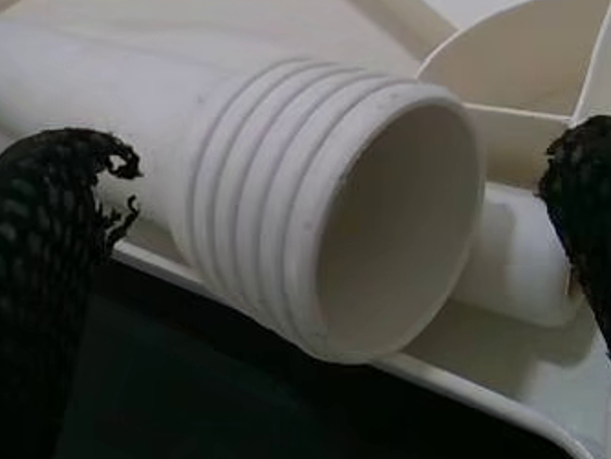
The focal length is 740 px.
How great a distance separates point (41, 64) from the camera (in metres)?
0.16

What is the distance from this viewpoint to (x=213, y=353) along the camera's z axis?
195 millimetres

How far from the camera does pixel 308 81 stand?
0.11 metres

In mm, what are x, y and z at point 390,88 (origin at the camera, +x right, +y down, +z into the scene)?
(12, -20, 104)

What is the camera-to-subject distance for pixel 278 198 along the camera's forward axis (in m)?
0.10

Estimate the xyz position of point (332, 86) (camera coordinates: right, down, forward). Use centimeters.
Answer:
(0.4, -2.1, 10.6)

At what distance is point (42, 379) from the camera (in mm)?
72

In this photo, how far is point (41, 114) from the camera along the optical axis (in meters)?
0.15

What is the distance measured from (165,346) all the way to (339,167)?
0.12 meters

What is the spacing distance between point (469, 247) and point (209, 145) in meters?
0.04

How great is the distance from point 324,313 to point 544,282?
3.5 cm

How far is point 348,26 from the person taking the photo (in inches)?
7.79

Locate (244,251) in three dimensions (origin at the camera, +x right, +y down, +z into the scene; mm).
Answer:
(-9, 3, 107)

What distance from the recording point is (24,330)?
0.07 m

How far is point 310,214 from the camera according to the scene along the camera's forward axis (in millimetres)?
100

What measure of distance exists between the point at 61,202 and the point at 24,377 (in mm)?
21
